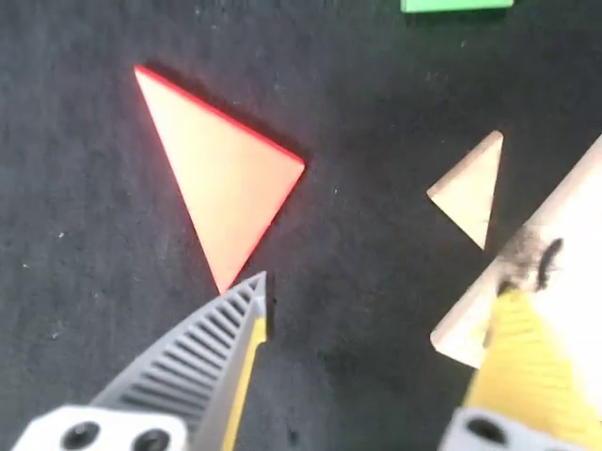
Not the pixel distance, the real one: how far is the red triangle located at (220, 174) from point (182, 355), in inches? 3.3 inches.
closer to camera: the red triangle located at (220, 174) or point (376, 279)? The red triangle located at (220, 174).
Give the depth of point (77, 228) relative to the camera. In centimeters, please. 17.6 centimeters.
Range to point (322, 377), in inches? 8.6 inches.
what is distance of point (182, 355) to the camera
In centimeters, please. 9.4 centimeters.
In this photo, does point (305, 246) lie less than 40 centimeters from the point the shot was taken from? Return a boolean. True
